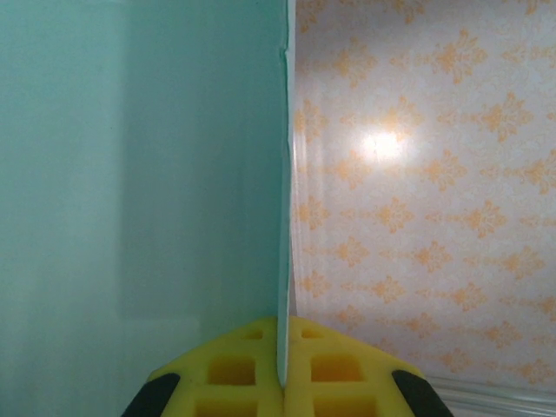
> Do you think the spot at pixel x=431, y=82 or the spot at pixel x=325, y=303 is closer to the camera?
The spot at pixel x=431, y=82
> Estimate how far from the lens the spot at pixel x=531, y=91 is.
0.397m
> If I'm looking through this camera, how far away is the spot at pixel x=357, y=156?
0.480m
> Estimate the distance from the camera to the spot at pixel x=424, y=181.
0.474m
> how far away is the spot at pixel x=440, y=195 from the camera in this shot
0.478m
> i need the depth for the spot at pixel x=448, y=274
0.530m
